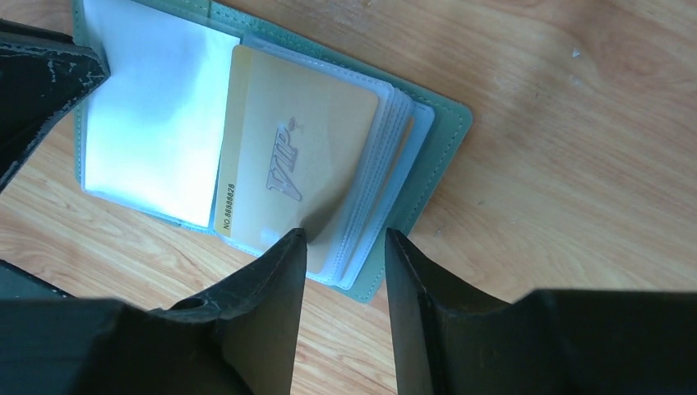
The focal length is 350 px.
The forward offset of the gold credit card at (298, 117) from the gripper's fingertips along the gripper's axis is 2.2 centimeters.
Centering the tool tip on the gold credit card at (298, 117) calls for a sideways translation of 1.1 centimeters to the left.
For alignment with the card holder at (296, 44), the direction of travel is left.
